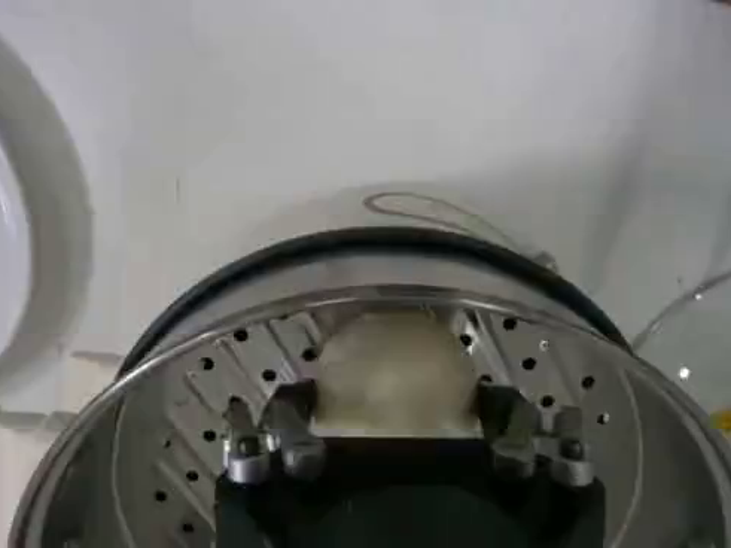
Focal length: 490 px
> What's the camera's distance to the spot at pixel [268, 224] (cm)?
36.9
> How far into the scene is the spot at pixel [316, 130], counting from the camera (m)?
0.349
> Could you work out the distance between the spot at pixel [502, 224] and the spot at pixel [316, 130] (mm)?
155
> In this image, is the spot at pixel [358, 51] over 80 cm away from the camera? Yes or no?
no
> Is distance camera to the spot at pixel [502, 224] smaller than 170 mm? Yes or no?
no
